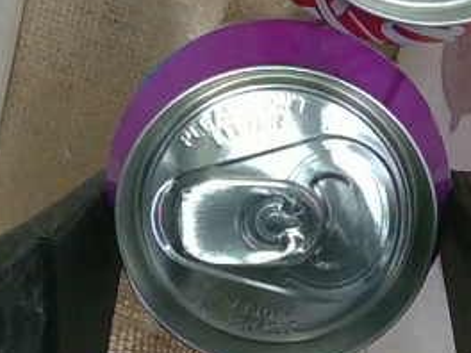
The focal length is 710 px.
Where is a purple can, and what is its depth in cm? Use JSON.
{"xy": [280, 164], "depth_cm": 11.2}
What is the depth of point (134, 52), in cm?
22.3
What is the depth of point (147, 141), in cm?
11.1
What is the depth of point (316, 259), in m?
0.116
